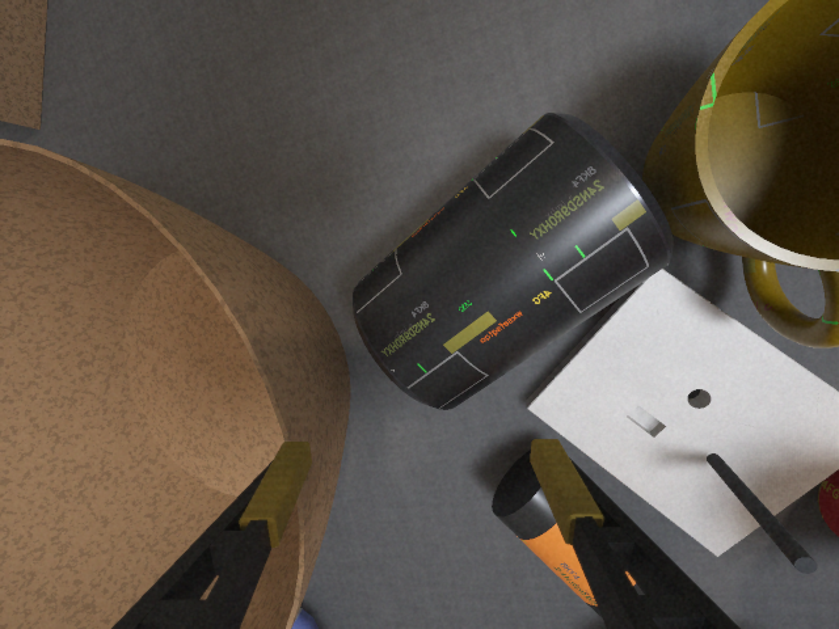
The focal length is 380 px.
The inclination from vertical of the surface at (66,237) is 20°.
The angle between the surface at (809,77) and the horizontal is 84°.
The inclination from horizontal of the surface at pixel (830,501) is 90°.
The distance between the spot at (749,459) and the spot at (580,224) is 15 centimeters.
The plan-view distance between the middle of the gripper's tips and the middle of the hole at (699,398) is 11 centimeters.
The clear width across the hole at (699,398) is 1 centimeter.
